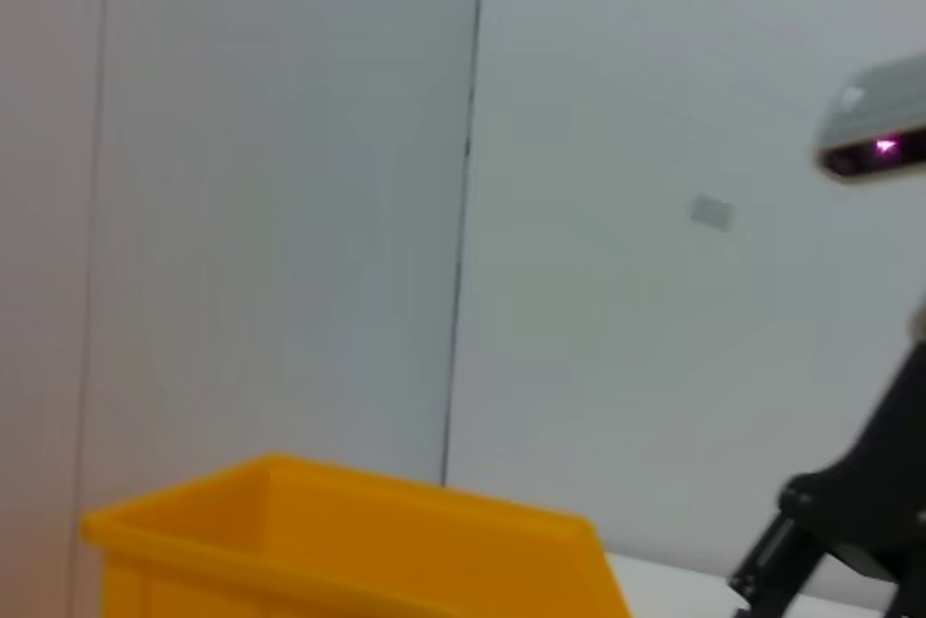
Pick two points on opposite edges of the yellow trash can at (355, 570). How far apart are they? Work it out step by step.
Actual size ~ 22.7 cm
Edge pixels: (104, 570), (609, 570)
Size in the image = 609 - 104 = 505 px
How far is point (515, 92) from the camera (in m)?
0.913
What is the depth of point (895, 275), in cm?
79.5
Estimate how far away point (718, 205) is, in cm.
84.7
